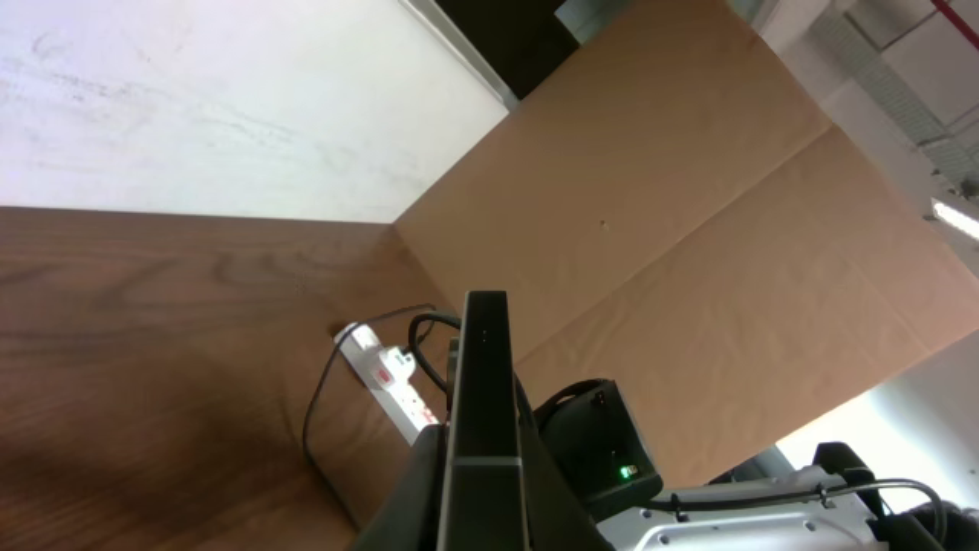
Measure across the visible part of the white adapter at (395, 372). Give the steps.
Physical size ≈ 7.0 cm
Edges: (371, 391), (414, 358)
Size in pixels = √((414 − 371)² + (391 − 358)²) = 54 px
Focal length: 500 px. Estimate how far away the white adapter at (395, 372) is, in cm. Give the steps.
Depth = focal length × physical size ÷ size in pixels = 500 × 7.0 ÷ 54 = 64.8 cm
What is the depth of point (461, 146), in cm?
100.7
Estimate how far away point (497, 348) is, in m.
0.099
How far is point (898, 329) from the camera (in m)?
0.834
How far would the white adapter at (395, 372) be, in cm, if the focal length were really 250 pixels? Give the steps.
Depth = focal length × physical size ÷ size in pixels = 250 × 7.0 ÷ 54 = 32.4 cm
